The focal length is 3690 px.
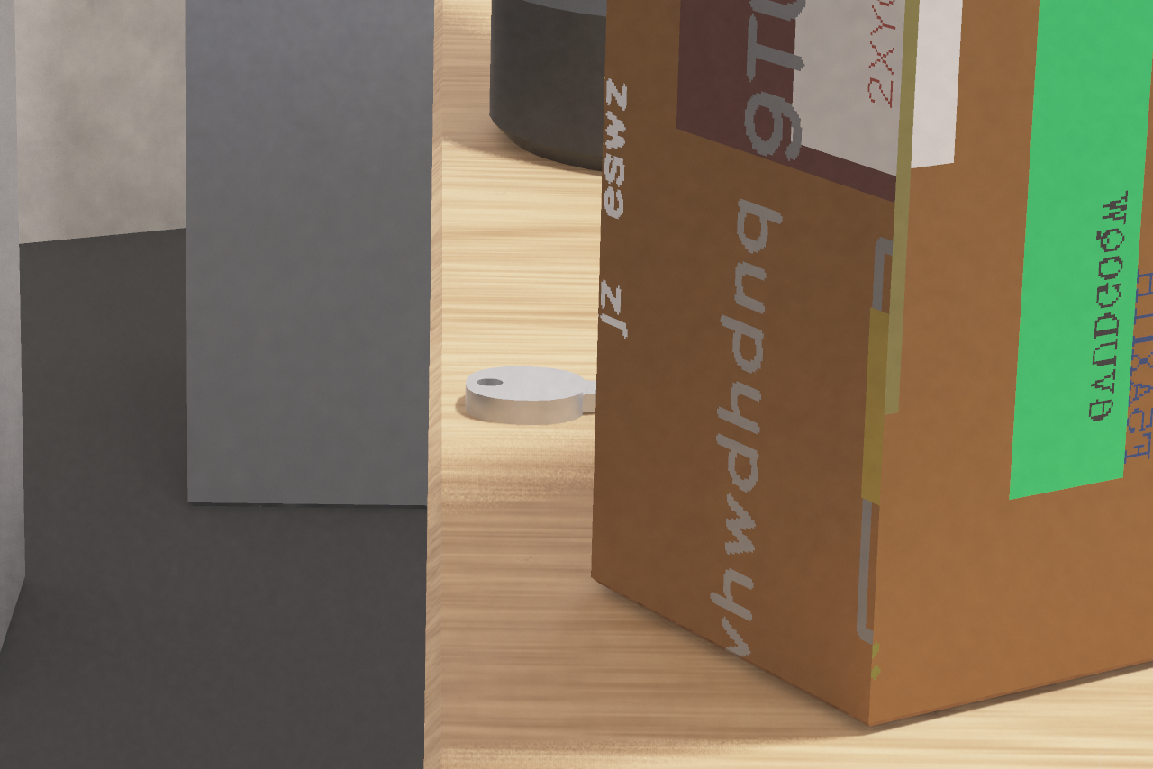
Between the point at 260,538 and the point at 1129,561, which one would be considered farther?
the point at 260,538

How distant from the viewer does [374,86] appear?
261.8 centimetres

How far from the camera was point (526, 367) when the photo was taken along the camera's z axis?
563 mm

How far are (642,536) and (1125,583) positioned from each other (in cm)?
6.1

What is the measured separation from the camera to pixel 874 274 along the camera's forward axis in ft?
1.37

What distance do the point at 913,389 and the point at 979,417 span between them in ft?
0.04

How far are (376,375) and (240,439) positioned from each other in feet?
0.36

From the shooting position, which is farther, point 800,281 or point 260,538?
point 260,538

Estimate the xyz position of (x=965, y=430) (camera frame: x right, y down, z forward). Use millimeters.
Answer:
(45, 5, 428)

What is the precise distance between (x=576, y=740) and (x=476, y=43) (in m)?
0.41

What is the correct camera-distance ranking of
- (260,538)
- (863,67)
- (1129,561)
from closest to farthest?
(863,67) → (1129,561) → (260,538)

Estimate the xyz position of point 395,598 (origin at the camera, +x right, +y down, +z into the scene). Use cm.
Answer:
(-12.4, 14.7, 252.6)

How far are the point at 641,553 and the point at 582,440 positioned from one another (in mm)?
74

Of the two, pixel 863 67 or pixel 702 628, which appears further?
pixel 702 628

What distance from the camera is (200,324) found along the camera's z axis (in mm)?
2664

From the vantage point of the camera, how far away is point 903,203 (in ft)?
1.36

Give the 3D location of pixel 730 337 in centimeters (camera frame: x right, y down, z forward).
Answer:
(1.9, -0.6, 44.4)

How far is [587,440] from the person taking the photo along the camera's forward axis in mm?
540

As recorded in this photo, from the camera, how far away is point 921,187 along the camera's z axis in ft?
1.36

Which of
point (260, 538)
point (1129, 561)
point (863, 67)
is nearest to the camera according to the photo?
point (863, 67)

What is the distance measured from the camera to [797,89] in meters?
0.43

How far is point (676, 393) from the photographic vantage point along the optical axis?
456mm
